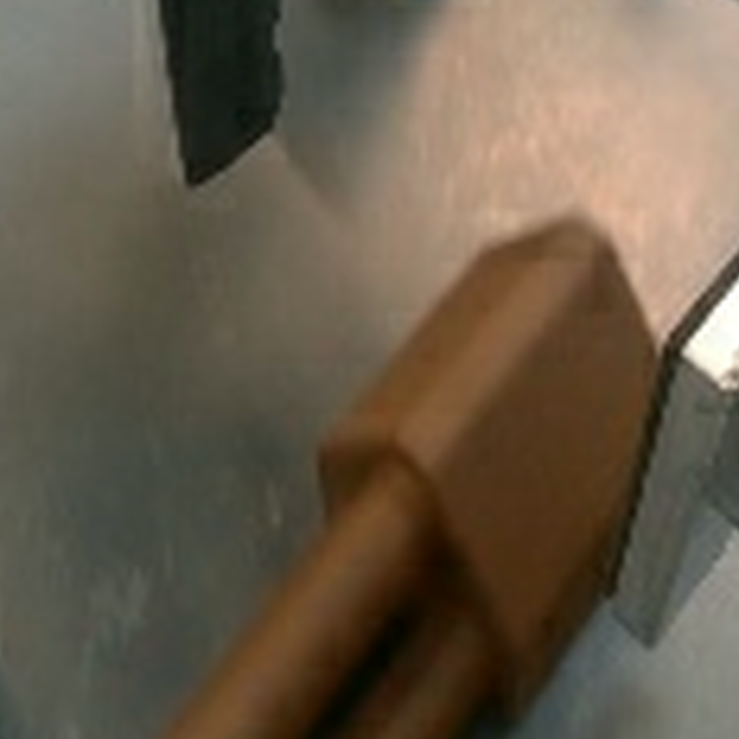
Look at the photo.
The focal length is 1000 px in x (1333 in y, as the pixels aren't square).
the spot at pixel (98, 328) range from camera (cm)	19.2
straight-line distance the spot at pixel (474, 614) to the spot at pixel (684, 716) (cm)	3.9
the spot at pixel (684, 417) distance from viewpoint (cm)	11.2
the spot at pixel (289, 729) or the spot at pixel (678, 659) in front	spot at pixel (289, 729)
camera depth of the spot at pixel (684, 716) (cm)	14.8
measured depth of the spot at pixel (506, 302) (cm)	14.0
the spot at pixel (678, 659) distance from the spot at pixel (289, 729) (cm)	6.5
